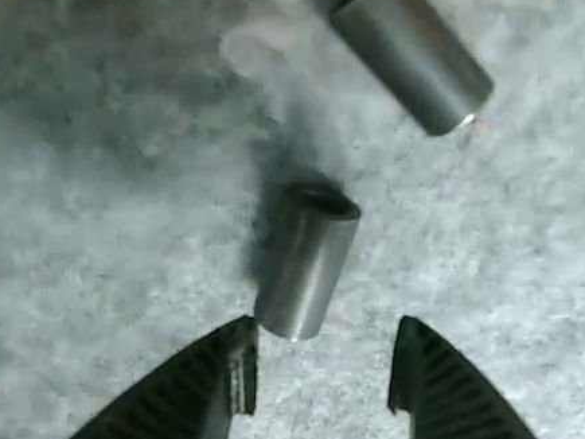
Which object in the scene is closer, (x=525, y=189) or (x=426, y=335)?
(x=426, y=335)

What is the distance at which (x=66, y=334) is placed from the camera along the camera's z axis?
165 millimetres

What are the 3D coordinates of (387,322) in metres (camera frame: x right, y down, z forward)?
(0.025, 0.027, 0.160)

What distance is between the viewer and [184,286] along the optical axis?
0.519 feet

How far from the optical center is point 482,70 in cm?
12.4

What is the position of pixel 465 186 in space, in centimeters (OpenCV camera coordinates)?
(4.1, -0.8, 14.4)

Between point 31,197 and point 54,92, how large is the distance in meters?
0.027

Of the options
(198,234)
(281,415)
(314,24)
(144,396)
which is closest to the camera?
(144,396)

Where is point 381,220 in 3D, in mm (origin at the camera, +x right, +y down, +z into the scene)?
(22, 0, 149)

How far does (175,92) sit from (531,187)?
8.6 cm

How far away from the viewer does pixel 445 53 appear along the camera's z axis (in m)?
0.119

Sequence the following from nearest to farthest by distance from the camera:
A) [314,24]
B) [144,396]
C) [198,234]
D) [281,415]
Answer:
1. [144,396]
2. [314,24]
3. [198,234]
4. [281,415]

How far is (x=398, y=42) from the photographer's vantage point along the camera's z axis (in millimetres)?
118

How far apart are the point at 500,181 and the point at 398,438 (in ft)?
0.269

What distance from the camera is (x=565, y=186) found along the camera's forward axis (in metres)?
0.143

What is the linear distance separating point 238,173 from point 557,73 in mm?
75

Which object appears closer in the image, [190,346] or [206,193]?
[190,346]

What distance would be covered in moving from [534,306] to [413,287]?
32 millimetres

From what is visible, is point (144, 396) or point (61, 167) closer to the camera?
point (144, 396)

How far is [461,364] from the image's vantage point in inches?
4.30

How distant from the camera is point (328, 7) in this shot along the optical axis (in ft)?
0.424

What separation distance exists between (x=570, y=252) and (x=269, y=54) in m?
0.088

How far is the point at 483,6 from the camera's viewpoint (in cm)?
12.8
